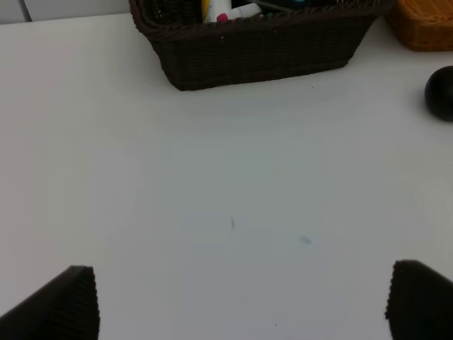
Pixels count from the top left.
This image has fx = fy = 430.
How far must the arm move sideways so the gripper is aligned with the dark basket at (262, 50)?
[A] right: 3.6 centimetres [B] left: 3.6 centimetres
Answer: A
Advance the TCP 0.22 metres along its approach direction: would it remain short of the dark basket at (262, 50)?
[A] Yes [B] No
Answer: A
